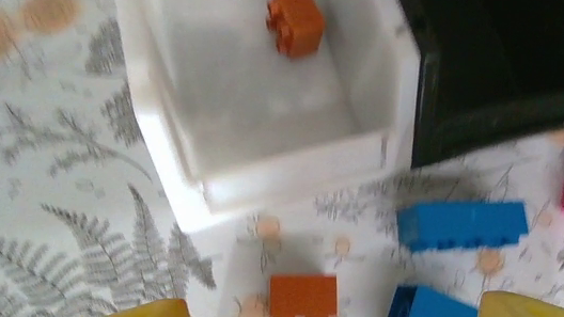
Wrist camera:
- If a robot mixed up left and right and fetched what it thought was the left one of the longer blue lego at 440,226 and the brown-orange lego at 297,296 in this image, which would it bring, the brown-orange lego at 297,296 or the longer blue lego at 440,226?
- the longer blue lego
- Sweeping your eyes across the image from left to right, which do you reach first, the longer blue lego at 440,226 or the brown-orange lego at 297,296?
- the brown-orange lego
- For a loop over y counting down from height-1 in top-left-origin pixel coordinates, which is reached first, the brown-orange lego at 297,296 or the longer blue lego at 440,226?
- the brown-orange lego
